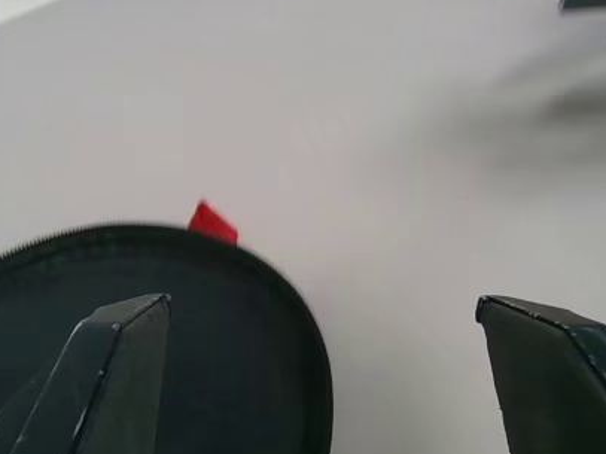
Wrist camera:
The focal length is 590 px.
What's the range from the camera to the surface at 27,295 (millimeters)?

215 mm

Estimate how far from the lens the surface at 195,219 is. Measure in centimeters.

23.3 cm

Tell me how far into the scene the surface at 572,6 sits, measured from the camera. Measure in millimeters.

250 mm

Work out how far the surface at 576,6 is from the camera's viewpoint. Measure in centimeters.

25.0 cm

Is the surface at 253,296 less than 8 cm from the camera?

no

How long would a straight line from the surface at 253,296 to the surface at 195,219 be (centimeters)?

4.9 cm

